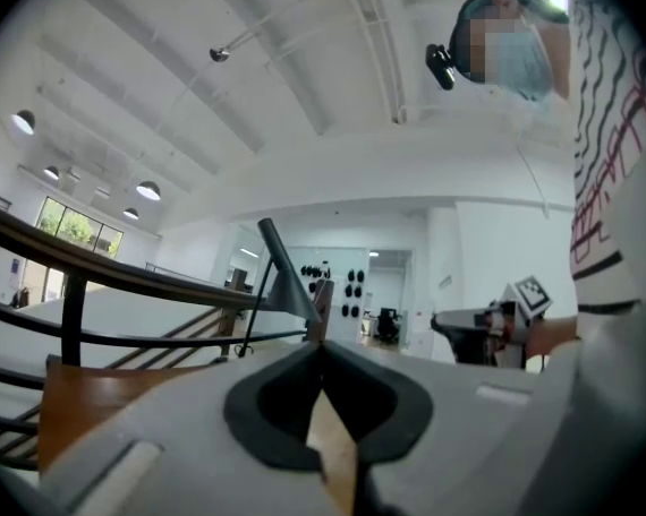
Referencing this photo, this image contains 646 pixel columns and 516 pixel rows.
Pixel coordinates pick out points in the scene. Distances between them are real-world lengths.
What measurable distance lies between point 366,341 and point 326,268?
10.468 ft

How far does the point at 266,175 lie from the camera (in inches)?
106.95

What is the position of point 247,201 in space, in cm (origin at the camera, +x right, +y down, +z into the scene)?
(-127.5, -95.7, 267.1)

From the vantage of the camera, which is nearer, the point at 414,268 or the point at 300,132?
the point at 300,132

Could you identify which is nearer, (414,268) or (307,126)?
(307,126)

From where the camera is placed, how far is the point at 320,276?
3.948 meters

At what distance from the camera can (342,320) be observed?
11.413 feet

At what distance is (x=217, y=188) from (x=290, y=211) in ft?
8.293

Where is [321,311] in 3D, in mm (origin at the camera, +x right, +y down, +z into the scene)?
(-15, 547, 1691)

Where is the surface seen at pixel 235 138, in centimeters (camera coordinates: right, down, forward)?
(-173.5, -239.7, 275.6)

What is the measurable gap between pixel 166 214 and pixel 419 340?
25.975 ft

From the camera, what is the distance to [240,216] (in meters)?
2.740

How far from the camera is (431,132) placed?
1707 millimetres

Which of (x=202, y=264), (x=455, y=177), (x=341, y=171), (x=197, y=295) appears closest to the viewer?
(x=197, y=295)

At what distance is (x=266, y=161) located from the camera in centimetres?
291.5

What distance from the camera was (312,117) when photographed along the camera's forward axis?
7.176ft

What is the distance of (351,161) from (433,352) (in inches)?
108.51

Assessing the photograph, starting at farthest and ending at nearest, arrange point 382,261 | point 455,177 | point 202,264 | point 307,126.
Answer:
point 382,261, point 202,264, point 307,126, point 455,177

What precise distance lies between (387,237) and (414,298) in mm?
1419

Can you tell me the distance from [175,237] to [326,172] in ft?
16.395

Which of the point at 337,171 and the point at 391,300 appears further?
the point at 391,300

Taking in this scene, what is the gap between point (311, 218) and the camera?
4494 millimetres

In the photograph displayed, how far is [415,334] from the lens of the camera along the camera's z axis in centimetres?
213.9
